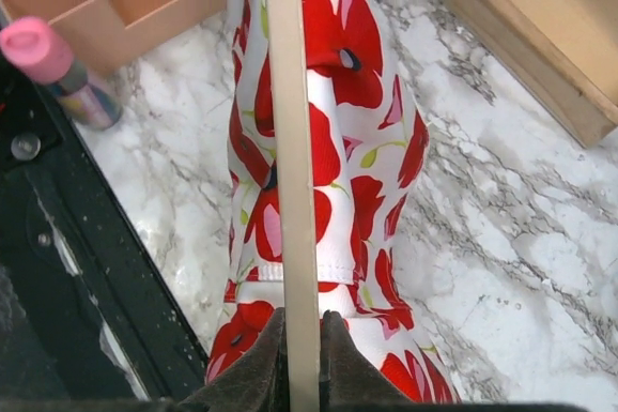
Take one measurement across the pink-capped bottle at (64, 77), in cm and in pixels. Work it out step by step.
Actual size ≈ 12.4 cm
Endpoints: (9, 25), (114, 123)
Size in pixels = √((114 − 9)² + (123 − 25)²) = 144 px
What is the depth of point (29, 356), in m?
0.441
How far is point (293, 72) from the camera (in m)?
0.090
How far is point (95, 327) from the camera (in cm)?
44.4
